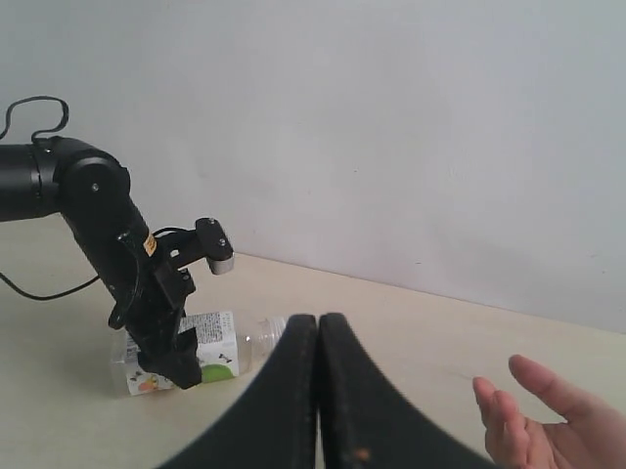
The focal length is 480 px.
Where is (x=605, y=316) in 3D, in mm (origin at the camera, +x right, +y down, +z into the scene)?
(354, 121, 586)

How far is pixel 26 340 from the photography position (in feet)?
1.926

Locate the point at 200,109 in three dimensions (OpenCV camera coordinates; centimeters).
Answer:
(-15.0, -14.3, 65.1)

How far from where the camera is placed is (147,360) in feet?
1.501

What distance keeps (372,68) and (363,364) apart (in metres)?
0.498

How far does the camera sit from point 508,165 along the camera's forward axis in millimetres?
543

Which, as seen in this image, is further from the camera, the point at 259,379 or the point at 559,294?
the point at 559,294

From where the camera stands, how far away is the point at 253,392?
82 mm

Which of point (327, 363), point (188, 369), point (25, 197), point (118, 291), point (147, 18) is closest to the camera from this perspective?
point (327, 363)

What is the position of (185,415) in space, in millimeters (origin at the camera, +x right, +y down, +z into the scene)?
(-126, 201, 487)

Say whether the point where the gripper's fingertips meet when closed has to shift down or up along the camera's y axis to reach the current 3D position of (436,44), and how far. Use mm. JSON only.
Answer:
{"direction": "up", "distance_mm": 214}

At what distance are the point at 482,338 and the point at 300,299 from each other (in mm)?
233

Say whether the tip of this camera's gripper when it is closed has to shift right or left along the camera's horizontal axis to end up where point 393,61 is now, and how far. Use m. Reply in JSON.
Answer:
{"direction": "right", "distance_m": 0.089}

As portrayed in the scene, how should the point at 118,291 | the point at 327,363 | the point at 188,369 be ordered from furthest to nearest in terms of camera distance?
the point at 188,369, the point at 118,291, the point at 327,363

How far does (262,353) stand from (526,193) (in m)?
0.349

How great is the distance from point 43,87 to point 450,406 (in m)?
0.706

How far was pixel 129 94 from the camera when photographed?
67.9cm

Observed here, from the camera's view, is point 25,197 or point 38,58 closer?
point 25,197

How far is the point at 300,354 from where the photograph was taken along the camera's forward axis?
9.5 centimetres

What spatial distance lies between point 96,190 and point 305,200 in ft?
1.129

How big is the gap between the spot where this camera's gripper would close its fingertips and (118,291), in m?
0.329

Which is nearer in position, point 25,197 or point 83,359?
point 25,197

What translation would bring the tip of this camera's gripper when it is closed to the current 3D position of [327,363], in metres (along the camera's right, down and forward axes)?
(0.001, -0.005, -0.028)

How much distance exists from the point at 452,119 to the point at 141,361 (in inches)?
16.25

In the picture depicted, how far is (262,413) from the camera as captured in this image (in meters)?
0.075

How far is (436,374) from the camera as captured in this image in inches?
20.96

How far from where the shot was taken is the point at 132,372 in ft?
1.590
